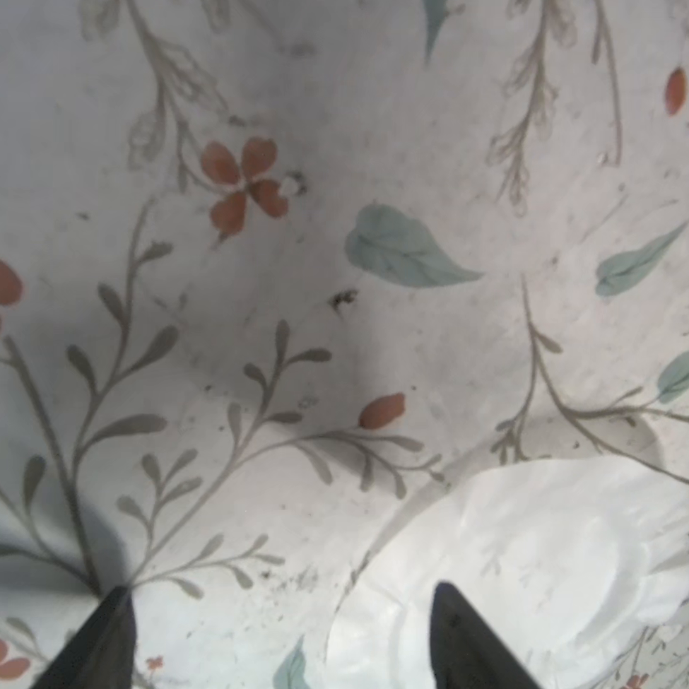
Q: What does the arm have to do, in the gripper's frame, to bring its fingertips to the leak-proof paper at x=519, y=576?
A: The gripper should go 2.9 inches right, 1.4 inches down and 1.4 inches forward.
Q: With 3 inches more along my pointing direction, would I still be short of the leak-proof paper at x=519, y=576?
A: No
